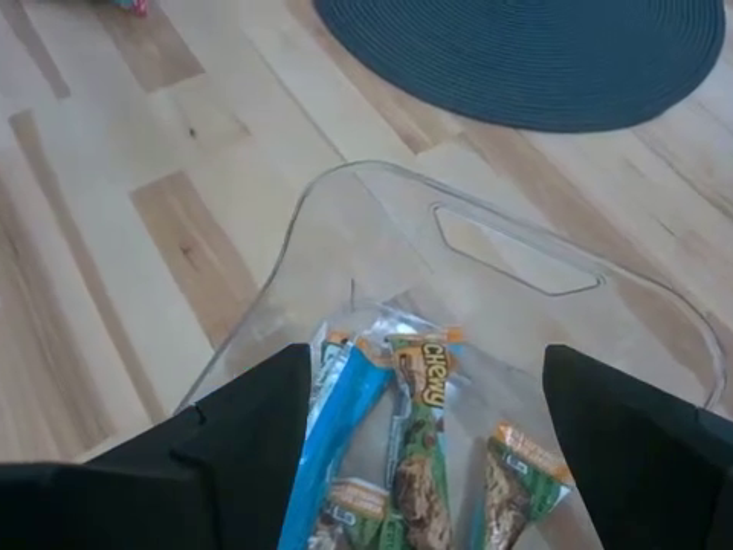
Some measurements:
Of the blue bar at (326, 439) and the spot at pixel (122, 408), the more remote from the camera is the spot at pixel (122, 408).
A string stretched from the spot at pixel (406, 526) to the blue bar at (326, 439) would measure 5.4 centimetres.
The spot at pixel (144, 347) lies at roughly 27.9 centimetres from the camera.
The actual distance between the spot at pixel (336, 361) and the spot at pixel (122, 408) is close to 11.7 centimetres.
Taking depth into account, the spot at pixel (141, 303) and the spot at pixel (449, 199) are 20.3 centimetres apart.
